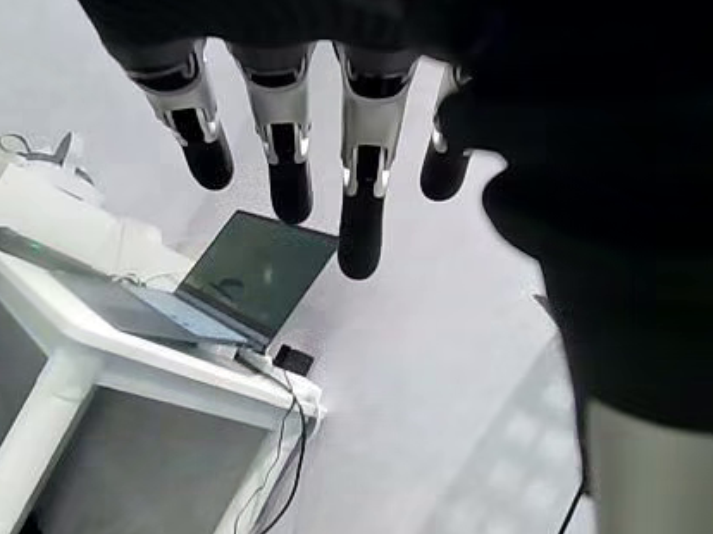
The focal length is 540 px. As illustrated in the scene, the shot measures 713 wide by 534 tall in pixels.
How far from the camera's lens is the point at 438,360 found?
0.86 m

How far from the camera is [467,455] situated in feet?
2.50

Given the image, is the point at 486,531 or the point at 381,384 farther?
the point at 381,384

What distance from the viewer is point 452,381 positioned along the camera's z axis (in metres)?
0.83

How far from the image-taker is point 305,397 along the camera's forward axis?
0.91 meters

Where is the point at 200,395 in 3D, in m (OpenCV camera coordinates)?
(-0.231, 0.191, 0.776)

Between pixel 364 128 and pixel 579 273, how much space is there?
8.6cm

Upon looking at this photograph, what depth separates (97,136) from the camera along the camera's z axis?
1.22 meters

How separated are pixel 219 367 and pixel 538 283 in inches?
19.70

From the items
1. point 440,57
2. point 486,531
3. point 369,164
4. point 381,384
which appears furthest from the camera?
point 381,384

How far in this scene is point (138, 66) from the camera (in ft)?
0.38

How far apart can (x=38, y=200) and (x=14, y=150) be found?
125 mm

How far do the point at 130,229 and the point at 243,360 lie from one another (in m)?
0.45

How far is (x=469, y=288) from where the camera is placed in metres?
0.89

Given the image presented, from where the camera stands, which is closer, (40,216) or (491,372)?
(491,372)

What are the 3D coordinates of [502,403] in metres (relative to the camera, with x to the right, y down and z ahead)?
(0.206, 0.198, 0.772)

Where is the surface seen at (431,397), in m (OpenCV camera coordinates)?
(0.114, 0.205, 0.836)

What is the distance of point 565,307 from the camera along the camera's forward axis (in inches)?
2.77

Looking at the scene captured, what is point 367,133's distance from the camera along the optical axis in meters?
0.14

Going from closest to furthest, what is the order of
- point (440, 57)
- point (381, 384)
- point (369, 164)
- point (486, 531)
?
point (440, 57) → point (369, 164) → point (486, 531) → point (381, 384)

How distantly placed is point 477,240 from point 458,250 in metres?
0.04

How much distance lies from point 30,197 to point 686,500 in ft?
3.90

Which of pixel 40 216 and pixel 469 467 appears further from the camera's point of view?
pixel 40 216
